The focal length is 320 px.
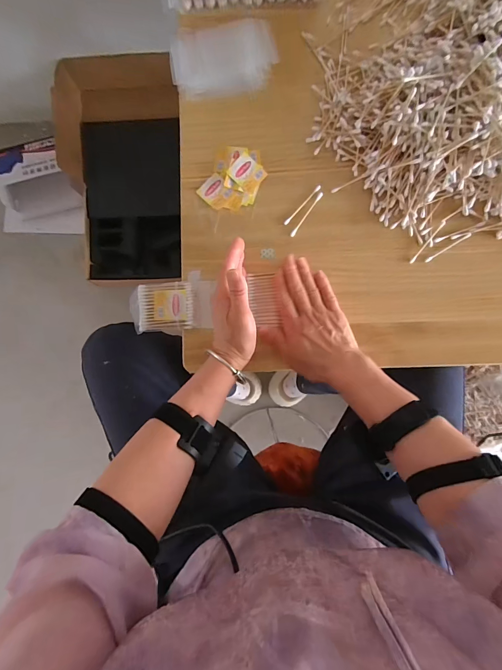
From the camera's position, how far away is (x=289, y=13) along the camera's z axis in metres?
0.48

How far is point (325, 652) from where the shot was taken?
0.17m

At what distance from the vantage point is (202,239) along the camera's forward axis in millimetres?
459

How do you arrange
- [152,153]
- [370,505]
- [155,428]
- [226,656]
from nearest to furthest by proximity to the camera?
[226,656]
[155,428]
[370,505]
[152,153]

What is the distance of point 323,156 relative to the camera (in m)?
0.47

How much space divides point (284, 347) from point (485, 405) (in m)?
0.74

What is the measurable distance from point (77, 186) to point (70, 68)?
329mm

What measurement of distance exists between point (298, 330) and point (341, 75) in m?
0.38

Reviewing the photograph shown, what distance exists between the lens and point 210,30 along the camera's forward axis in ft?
1.57

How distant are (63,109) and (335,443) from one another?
1232mm

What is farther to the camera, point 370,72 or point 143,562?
point 370,72

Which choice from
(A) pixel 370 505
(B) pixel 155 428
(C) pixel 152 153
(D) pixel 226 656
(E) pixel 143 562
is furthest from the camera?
(C) pixel 152 153

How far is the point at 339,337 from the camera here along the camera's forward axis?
1.349 ft

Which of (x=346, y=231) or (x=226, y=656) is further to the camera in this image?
(x=346, y=231)

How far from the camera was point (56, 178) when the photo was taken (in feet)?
3.98

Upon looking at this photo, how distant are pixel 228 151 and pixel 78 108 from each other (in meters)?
0.89

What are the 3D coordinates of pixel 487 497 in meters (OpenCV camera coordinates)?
(0.196, 0.135, 0.269)

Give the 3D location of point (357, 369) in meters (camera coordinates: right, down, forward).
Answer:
(0.123, 0.040, 0.373)

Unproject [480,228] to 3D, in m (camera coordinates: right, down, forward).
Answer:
(0.325, -0.151, 0.460)

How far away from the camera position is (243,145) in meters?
0.47

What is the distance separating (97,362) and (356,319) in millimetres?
407

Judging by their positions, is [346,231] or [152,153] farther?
[152,153]
